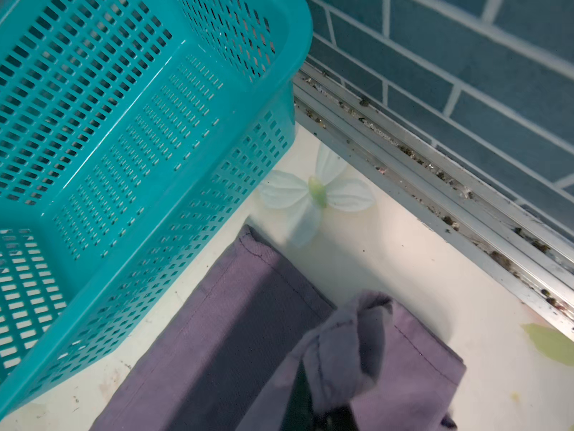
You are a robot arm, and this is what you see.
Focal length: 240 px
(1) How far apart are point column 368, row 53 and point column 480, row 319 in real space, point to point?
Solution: 8.6 in
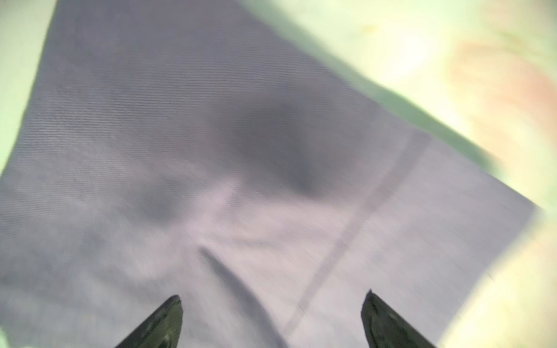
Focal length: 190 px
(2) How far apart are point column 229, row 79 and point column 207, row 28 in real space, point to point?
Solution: 1.4 in
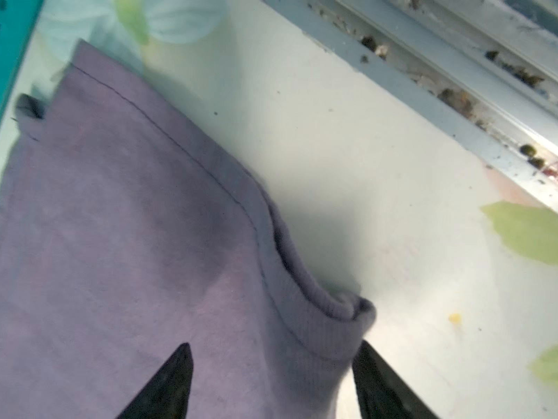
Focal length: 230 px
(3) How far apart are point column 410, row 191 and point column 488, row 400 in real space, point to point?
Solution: 3.6 in
